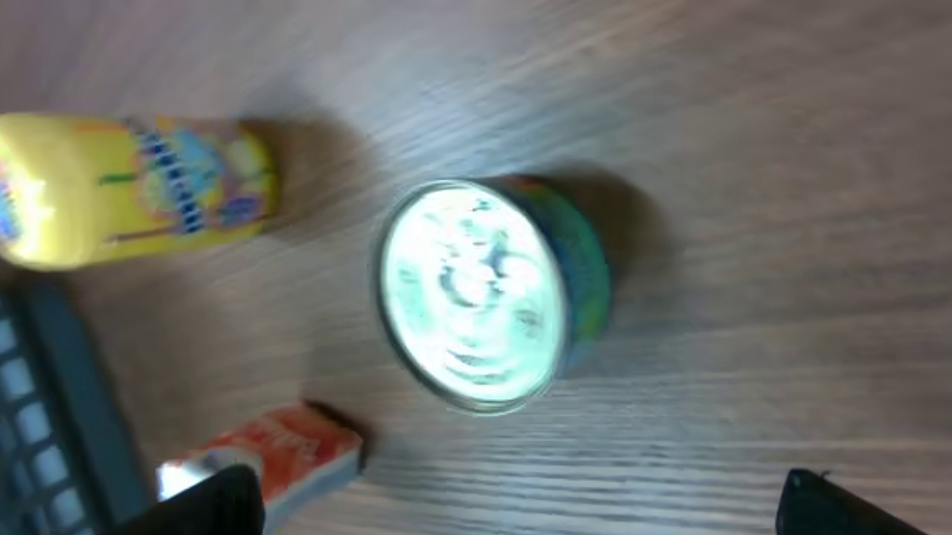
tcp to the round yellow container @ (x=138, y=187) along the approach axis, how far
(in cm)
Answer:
12.7
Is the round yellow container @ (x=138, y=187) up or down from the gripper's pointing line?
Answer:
up
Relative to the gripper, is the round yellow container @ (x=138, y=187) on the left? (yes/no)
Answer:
Yes.
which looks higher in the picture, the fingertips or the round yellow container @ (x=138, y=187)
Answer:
The round yellow container @ (x=138, y=187).
